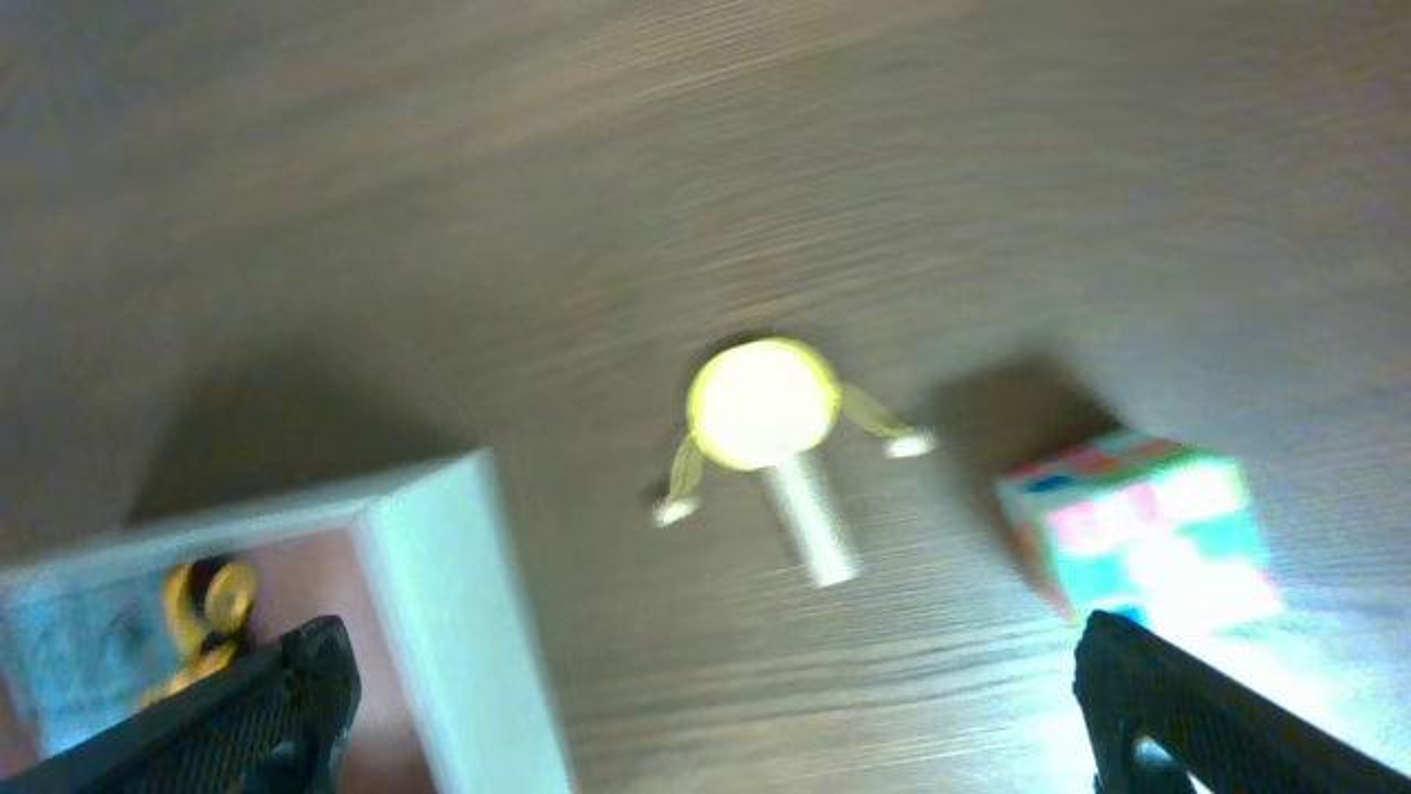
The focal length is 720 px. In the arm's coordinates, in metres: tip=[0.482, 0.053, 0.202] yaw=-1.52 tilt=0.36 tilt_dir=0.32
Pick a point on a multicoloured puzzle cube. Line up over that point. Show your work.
Multicoloured puzzle cube: at (1129, 510)
Spot straight below the gripper: (750, 439)
Gap right in the picture ≈ 0.128 m
Gap up in the picture ≈ -0.015 m
Picture right, in the arm's axes = (cos(yaw), sin(yaw)) = (cos(-1.52), sin(-1.52)) = (0.051, -0.999)
Picture up, in the arm's axes = (-sin(yaw), cos(yaw)) = (0.999, 0.051)
Move = gap right · picture right + gap up · picture up = 0.128 · (0.051, -0.999) + (-0.015) · (0.999, 0.051) = (-0.008, -0.129) m
Goal = tip + move = (0.482, 0.053) + (-0.008, -0.129) = (0.474, -0.076) m
Length of the move = √((-0.008)² + (-0.129)²) = 0.129 m
Already lined up (within 0.02 m)? 0.129 ≥ 0.02, so no
